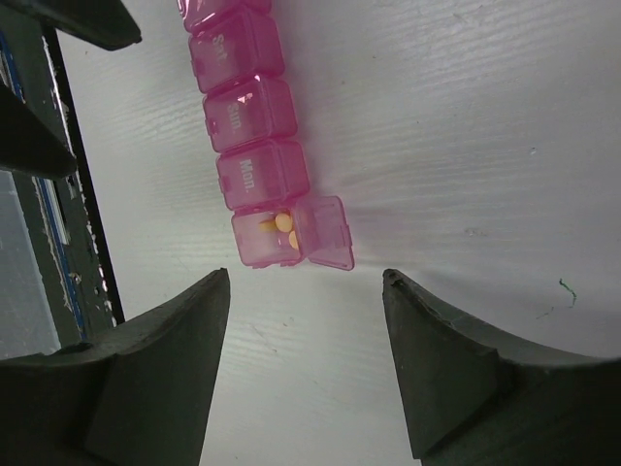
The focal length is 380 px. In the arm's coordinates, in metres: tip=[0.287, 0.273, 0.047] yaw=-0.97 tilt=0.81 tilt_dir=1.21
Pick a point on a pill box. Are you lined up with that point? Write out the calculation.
Pill box: pixel (322, 235)
Where the gripper would land if lowered straight down: (346, 253)
Error right in the image ≈ -0.001 m
Error up in the image ≈ 0.013 m
Image right, in the arm's axes = (cos(yaw), sin(yaw)) = (cos(-0.97), sin(-0.97)) = (0.565, -0.825)
Image up, in the arm's axes = (-sin(yaw), cos(yaw)) = (0.825, 0.565)
Move = error right × image right + error up × image up = -0.001 × (0.565, -0.825) + 0.013 × (0.825, 0.565) = (0.010, 0.008) m
Goal = tip + move = (0.287, 0.273) + (0.010, 0.008) = (0.297, 0.281) m
Distance to move = √(0.010² + 0.008²) = 0.013 m
Lined up (within 0.02 m)? 0.013 < 0.02, so yes
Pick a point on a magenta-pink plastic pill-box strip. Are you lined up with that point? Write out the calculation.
Magenta-pink plastic pill-box strip: pixel (236, 52)
Where the gripper would land if lowered straight down: (346, 253)
Error right in the image ≈ -0.045 m
Error up in the image ≈ 0.089 m
Image right, in the arm's axes = (cos(yaw), sin(yaw)) = (cos(-0.97), sin(-0.97)) = (0.565, -0.825)
Image up, in the arm's axes = (-sin(yaw), cos(yaw)) = (0.825, 0.565)
Move = error right × image right + error up × image up = -0.045 × (0.565, -0.825) + 0.089 × (0.825, 0.565) = (0.048, 0.087) m
Goal = tip + move = (0.287, 0.273) + (0.048, 0.087) = (0.335, 0.360) m
Distance to move = √(0.048² + 0.087²) = 0.099 m
Lined up (within 0.02 m)? 0.099 ≥ 0.02, so no
